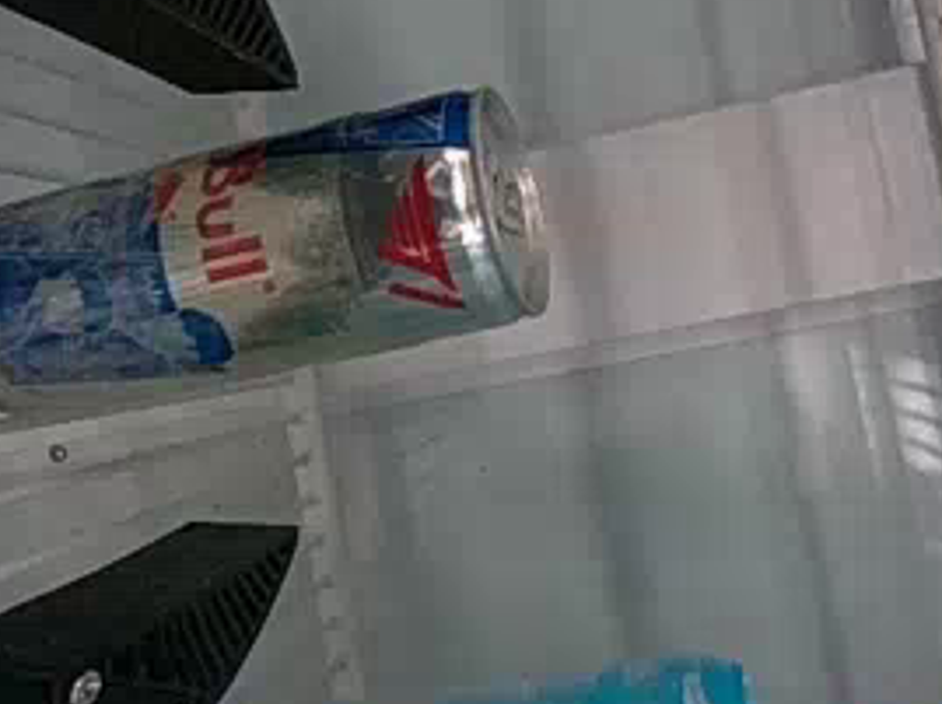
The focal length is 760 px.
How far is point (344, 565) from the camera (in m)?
0.327
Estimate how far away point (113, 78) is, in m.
0.259
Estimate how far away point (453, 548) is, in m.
0.337
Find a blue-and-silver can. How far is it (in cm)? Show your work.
Pixel: (334, 243)
Edges: (210, 155), (263, 376)
Size in pixels = sqrt((263 - 210)^2 + (376 - 155)^2) = 227 px
True size: about 4.9 cm
Depth = focal length * true size / size in pixels = 760 * 4.9 / 227 = 16.4 cm
